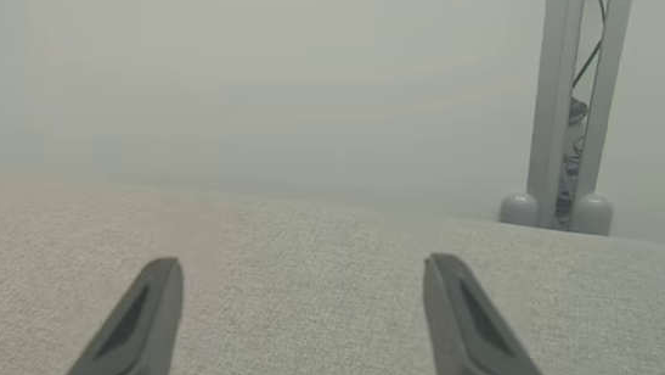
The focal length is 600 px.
[request] Does the gap between the lens and point (13, 1) exceed 130 centimetres?
Options: Yes | No
[reply] No
[request] Depth of point (271, 84) from the viewer?
Options: 71.4 centimetres | 35.3 centimetres
[reply] 71.4 centimetres
[request] How far back from the lens is point (11, 250)?
Options: 25.2 centimetres | 40.7 centimetres
[reply] 40.7 centimetres
